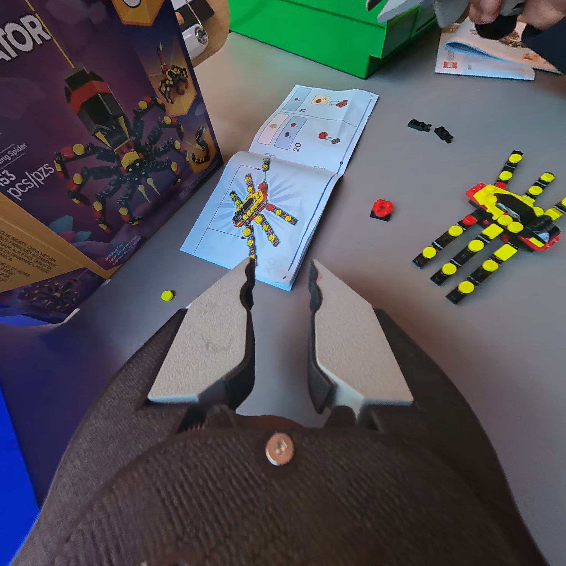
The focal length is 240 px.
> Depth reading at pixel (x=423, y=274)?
17.8cm.
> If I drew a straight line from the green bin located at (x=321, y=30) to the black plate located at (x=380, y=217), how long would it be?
26.1cm.
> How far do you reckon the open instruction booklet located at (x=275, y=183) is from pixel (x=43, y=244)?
16.7cm.
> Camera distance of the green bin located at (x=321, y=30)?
28.3cm.
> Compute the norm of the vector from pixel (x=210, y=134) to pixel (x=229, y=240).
10.2cm.
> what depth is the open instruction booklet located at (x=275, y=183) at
20.8cm.
